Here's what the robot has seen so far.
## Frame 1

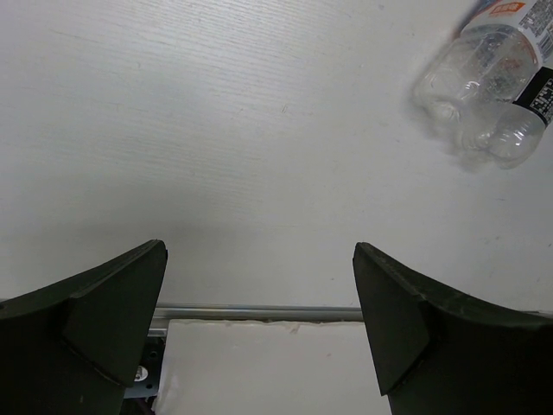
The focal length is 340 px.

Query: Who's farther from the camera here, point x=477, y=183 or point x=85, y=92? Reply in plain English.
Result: The farther one is point x=477, y=183.
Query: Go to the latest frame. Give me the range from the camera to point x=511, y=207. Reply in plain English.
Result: Point x=511, y=207 sits about 417 mm away.
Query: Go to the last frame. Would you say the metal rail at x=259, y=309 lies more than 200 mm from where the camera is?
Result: yes
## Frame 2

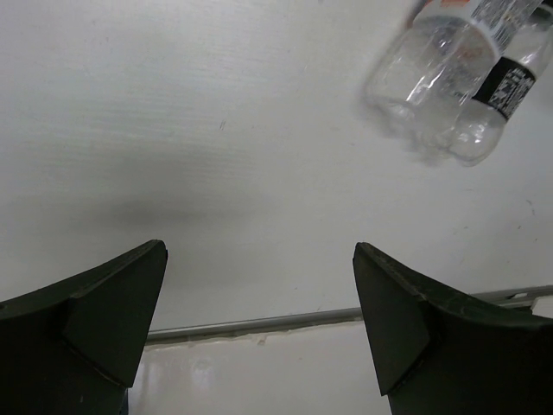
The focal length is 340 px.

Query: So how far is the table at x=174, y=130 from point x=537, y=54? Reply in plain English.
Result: Approximately 303 mm.
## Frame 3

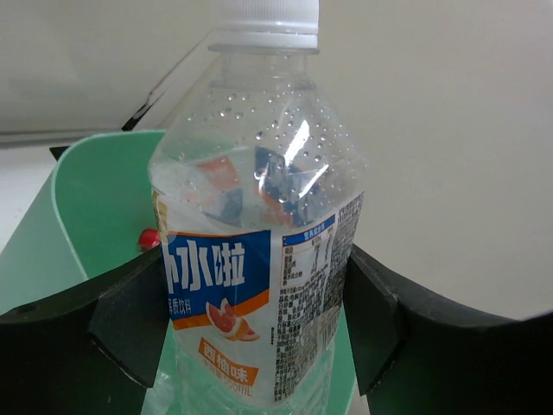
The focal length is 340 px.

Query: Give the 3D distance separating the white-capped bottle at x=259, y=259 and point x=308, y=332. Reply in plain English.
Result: They're about 39 mm apart.
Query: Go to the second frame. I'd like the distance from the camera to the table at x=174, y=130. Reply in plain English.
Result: About 260 mm.
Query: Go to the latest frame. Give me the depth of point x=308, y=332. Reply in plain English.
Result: 118 mm.
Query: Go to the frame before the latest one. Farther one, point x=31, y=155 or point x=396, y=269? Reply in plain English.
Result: The farther one is point x=31, y=155.
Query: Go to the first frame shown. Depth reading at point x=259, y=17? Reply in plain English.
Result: Roughly 268 mm.
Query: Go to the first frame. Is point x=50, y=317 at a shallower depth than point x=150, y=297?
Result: yes
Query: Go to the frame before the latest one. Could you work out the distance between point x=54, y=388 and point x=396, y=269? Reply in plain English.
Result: The distance is about 97 mm.
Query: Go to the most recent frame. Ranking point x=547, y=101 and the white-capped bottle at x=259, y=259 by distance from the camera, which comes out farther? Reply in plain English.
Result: Point x=547, y=101 is farther.
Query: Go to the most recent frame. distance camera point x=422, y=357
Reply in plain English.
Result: I'd say 67 mm.
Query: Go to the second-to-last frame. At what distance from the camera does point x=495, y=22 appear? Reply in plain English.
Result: Approximately 242 mm.
